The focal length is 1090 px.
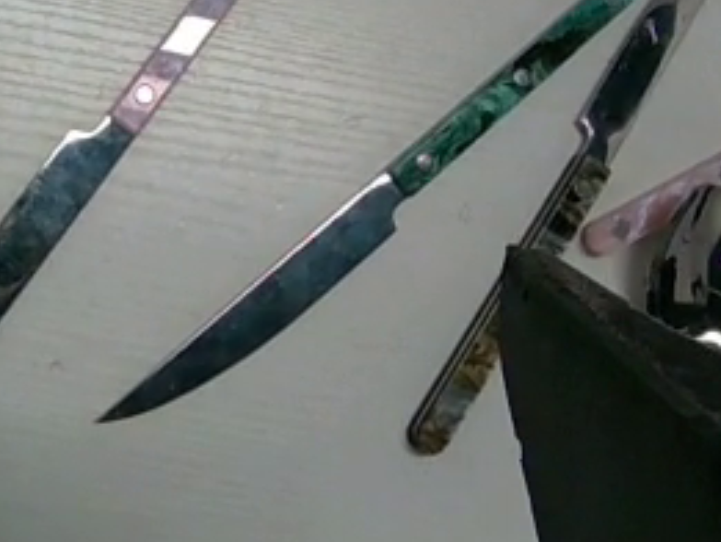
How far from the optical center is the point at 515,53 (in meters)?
0.377

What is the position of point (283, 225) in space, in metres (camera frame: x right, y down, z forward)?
(-0.025, -0.015, 0.351)

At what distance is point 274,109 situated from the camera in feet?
1.148

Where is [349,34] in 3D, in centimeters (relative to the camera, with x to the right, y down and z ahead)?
(-0.4, -7.9, 35.8)

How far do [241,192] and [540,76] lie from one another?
0.111 metres

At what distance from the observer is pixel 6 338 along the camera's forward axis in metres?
0.324

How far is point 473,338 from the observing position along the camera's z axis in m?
0.367

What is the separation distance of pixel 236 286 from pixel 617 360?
248mm

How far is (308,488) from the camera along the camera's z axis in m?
0.356

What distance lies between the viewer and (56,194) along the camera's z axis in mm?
325

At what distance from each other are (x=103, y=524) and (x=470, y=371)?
0.415ft

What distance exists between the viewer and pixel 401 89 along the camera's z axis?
0.364 m

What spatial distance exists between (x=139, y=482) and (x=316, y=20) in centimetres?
15.8

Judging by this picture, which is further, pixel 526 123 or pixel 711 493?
pixel 526 123

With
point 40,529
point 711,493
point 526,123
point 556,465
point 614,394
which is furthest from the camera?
point 526,123

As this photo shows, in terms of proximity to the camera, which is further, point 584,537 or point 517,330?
point 517,330

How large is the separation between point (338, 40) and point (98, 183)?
0.306ft

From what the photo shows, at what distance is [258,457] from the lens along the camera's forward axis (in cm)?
35.0

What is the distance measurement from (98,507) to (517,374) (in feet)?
0.731

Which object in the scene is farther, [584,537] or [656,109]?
[656,109]

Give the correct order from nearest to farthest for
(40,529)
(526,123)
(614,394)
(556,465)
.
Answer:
(614,394), (556,465), (40,529), (526,123)

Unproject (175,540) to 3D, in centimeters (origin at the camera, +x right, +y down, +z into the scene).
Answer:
(-5.8, 8.3, 34.2)

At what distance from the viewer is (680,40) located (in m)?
0.398
